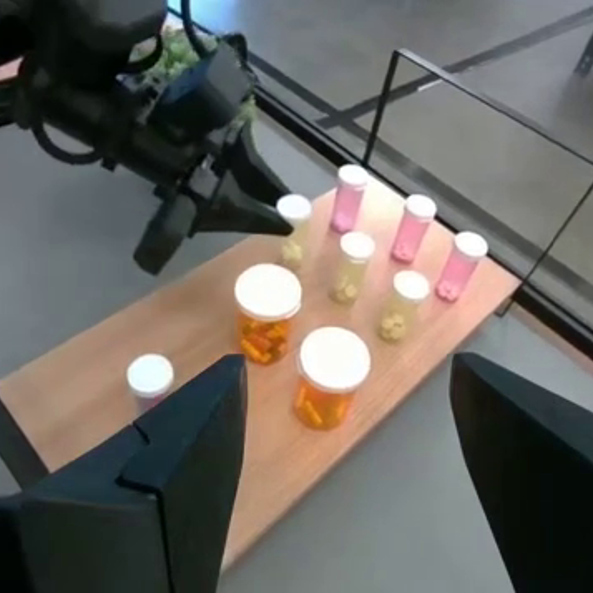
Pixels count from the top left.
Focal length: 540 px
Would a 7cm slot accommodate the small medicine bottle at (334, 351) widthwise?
Yes

